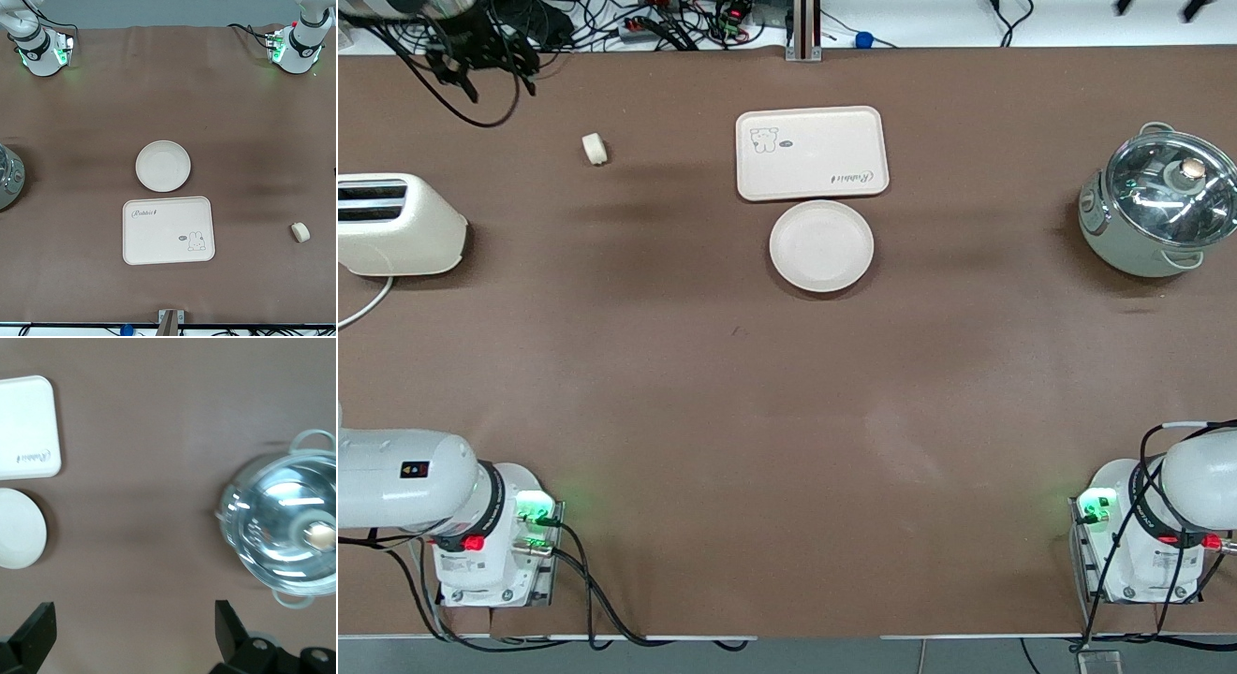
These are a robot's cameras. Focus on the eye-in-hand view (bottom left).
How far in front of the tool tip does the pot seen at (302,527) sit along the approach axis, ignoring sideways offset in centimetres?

Looks like 24.1 cm.

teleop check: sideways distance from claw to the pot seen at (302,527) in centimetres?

My estimate is 23.6 cm right.

